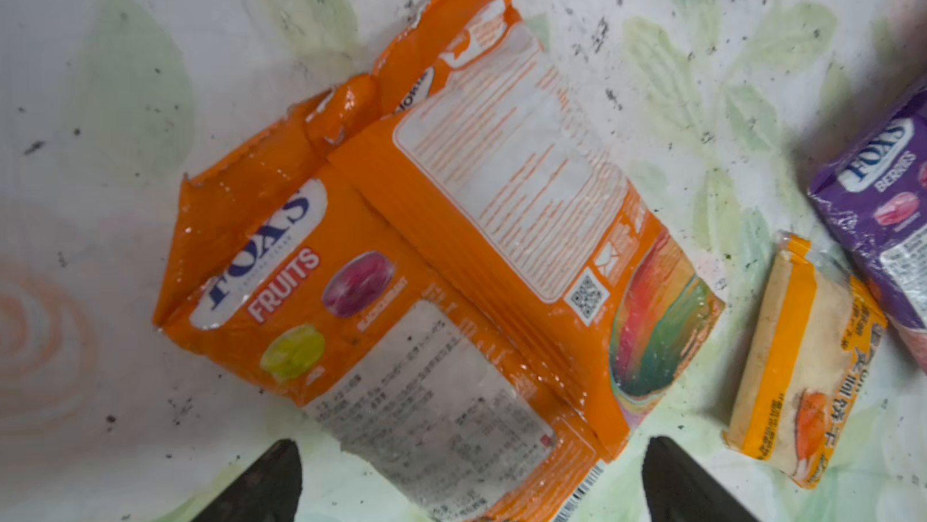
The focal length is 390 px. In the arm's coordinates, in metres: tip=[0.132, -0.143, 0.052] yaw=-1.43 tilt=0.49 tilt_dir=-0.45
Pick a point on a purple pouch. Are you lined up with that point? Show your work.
Purple pouch: pixel (919, 199)
Spot straight below the gripper: (468, 443)
Offset right in the picture ~ 0.215 m
Offset up in the picture ~ 0.063 m
Picture right, in the arm's axes = (cos(yaw), sin(yaw)) = (cos(-1.43), sin(-1.43)) = (0.140, -0.990)
Picture up, in the arm's axes = (-sin(yaw), cos(yaw)) = (0.990, 0.140)
Move = offset right * picture right + offset up * picture up = 0.215 * (0.140, -0.990) + 0.063 * (0.990, 0.140) = (0.092, -0.204) m
Goal = tip + move = (0.132, -0.143) + (0.092, -0.204) = (0.224, -0.347) m
Length of the move = sqrt(0.092**2 + (-0.204)**2) = 0.224 m
Lined up (within 0.02 m)? 0.224 >= 0.02, so no
